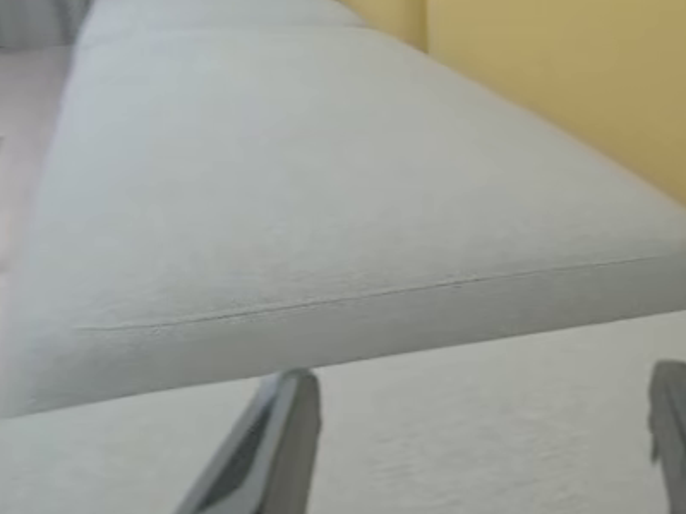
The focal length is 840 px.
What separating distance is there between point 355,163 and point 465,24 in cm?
71.9

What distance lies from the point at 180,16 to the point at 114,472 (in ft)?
4.609

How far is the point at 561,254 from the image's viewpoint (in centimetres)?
61.4

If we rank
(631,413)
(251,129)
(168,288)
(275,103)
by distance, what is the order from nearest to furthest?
(631,413) → (168,288) → (251,129) → (275,103)

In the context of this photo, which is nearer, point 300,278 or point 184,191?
point 300,278

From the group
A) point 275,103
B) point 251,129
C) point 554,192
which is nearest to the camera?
point 554,192

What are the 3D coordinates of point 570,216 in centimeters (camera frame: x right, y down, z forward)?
(17.9, -3.3, 64.8)

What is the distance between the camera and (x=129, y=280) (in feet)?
1.930

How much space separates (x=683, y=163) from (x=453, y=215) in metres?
0.269

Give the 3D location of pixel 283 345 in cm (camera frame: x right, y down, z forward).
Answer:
(-3.7, 5.9, 56.2)

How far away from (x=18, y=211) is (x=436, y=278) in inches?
53.91

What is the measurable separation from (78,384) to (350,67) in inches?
27.41

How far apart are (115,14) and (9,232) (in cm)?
49.9

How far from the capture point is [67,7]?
138.93 inches

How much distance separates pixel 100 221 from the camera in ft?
2.200

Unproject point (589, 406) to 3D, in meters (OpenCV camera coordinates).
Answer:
(0.107, 0.065, 0.353)

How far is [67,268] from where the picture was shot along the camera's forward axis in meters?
0.618

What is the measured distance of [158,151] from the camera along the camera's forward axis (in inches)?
31.61

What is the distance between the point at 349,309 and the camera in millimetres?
574

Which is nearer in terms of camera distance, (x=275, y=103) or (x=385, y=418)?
(x=385, y=418)

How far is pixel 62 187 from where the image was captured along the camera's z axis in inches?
31.07

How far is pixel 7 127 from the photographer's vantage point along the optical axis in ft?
7.832

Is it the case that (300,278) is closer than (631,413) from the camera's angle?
No
